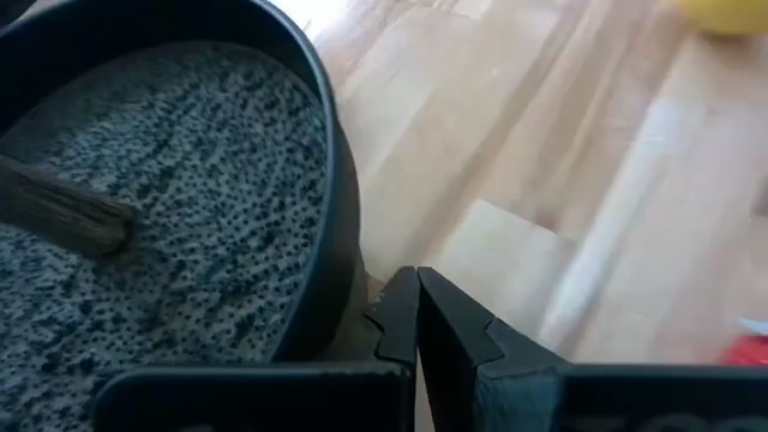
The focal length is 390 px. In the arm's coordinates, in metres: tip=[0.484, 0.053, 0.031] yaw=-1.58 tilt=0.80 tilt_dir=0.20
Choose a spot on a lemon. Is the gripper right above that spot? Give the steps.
Lemon: pixel (745, 22)
Going straight down, the gripper lands at: (437, 314)
Error right in the image ≈ 0.130 m
Error up in the image ≈ 0.108 m
Image right, in the arm's axes = (cos(yaw), sin(yaw)) = (cos(-1.58), sin(-1.58)) = (-0.009, -1.000)
Image up, in the arm's axes = (-sin(yaw), cos(yaw)) = (1.000, -0.009)
Move = error right × image right + error up × image up = 0.130 × (-0.009, -1.000) + 0.108 × (1.000, -0.009) = (0.107, -0.131) m
New position = tip + move = (0.484, 0.053) + (0.107, -0.131) = (0.591, -0.078) m
Length of the move = √(0.107² + (-0.131)²) = 0.169 m
Lined up (within 0.02 m)? 0.169 ≥ 0.02, so no
